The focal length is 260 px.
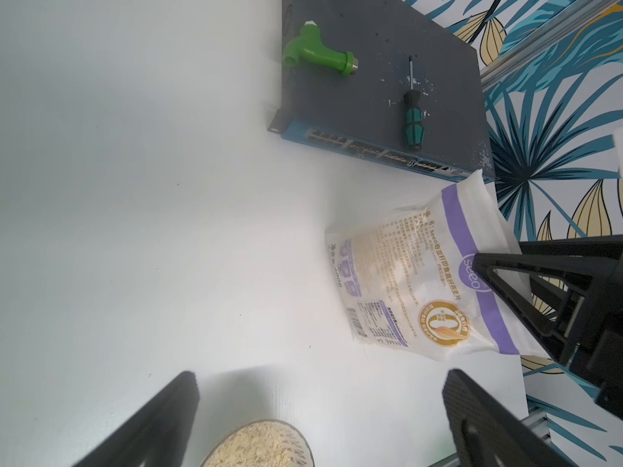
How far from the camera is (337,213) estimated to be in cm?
38.3

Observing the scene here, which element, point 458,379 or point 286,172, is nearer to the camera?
point 458,379

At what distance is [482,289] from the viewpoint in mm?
214

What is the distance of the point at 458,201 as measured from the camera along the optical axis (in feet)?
0.722

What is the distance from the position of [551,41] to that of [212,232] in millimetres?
775

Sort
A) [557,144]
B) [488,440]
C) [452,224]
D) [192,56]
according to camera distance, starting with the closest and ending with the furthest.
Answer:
[488,440], [452,224], [192,56], [557,144]

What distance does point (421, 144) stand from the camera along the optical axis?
0.388 meters

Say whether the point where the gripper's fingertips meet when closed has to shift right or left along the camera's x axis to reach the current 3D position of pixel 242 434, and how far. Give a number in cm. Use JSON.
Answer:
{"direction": "left", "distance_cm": 6.7}

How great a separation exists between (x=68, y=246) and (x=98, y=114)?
0.128 metres

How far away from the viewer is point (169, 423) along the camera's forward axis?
0.080 metres

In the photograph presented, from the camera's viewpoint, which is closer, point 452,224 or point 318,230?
point 452,224

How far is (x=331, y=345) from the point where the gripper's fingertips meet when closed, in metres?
0.264

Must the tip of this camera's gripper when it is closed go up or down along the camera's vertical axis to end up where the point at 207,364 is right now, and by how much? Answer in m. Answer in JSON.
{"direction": "down", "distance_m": 0.078}

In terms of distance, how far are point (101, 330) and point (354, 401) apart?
29.5 centimetres

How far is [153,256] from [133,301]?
0.143ft

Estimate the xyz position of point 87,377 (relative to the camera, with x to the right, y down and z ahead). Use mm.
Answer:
(-195, 118, 235)

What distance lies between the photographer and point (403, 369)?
0.390 meters

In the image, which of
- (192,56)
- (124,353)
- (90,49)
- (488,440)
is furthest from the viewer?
(192,56)

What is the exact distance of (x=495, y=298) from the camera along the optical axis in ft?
0.684

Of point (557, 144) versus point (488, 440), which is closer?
point (488, 440)

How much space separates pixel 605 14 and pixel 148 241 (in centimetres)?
85.0

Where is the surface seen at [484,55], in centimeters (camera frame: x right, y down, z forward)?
(41.5, -39.9, 60.8)

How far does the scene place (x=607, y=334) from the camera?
134 millimetres

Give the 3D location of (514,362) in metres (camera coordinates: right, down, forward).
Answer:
(0.412, 0.245, 0.516)

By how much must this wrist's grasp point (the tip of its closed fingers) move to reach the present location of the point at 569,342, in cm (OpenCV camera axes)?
(15.2, 1.1, 5.7)

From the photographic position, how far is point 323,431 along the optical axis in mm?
319

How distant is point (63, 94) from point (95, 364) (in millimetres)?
242
